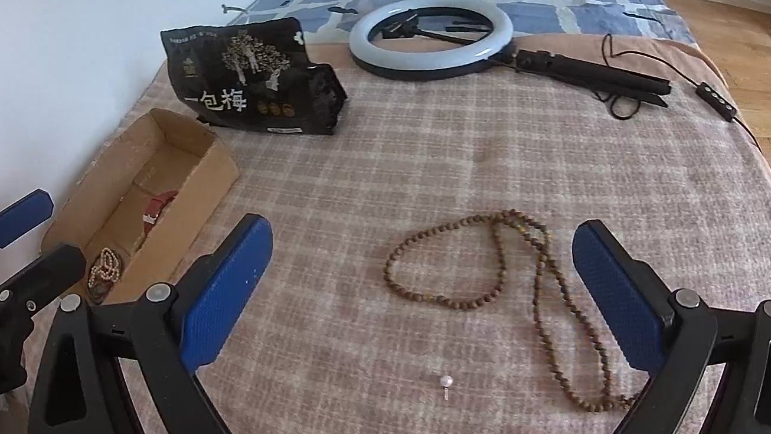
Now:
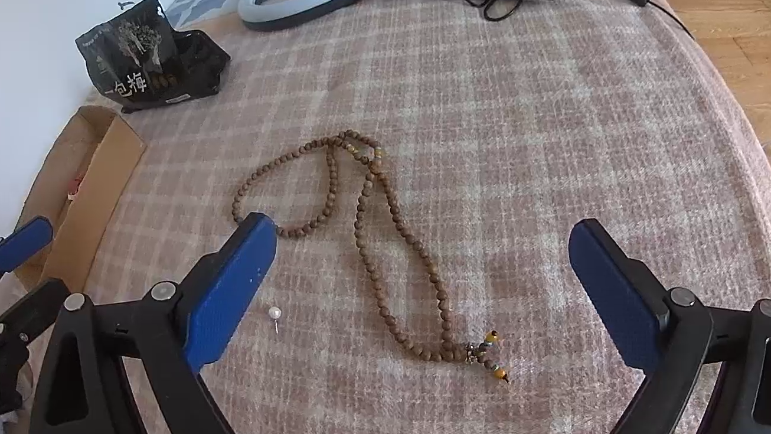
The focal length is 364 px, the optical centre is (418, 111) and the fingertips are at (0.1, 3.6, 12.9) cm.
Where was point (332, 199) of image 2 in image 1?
[504, 275]
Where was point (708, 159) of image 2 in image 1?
out of view
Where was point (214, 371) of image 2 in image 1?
out of view
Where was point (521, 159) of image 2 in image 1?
[656, 250]
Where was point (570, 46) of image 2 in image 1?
[682, 154]
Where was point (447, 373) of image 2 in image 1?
[602, 420]
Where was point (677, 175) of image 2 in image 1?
[754, 268]
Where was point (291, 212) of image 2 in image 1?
[457, 284]
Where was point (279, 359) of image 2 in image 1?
[447, 423]
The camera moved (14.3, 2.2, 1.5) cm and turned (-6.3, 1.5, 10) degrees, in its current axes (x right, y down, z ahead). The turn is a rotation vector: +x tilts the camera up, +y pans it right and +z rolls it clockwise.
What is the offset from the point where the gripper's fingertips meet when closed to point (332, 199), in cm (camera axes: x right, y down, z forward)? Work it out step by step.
In image 1: (504, 275)
Lens distortion: too large to triangulate
Depth by eye ≈ 25.8 cm
Right of the camera ≈ -6.4 cm
Down from the camera ≈ 6.4 cm
From the fingertips = (right, down, depth) - fingertips = (-6.4, 6.4, 25.8) - (0.1, 3.6, 12.9) = (-6.5, 2.8, 12.9) cm
Is that point where the fingertips would close? no
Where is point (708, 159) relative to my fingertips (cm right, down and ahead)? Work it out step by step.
In image 1: out of view, so can't triangulate
Depth by eye ≈ 20.7 cm
Right of the camera ≈ 21.7 cm
Down from the camera ≈ 3.5 cm
From the fingertips = (right, down, depth) - fingertips = (21.7, 3.5, 20.7) - (0.1, 3.6, 12.9) = (21.6, -0.1, 7.8) cm
Is that point where the fingertips would close? no
